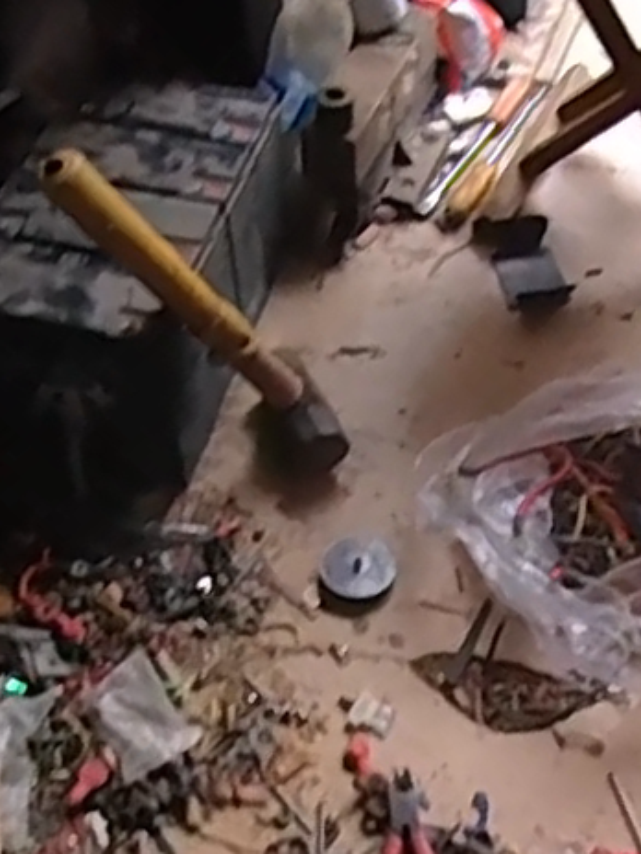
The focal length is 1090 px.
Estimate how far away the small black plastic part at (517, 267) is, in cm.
105.1
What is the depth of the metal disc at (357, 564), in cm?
82.7
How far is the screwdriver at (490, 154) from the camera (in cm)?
114.9
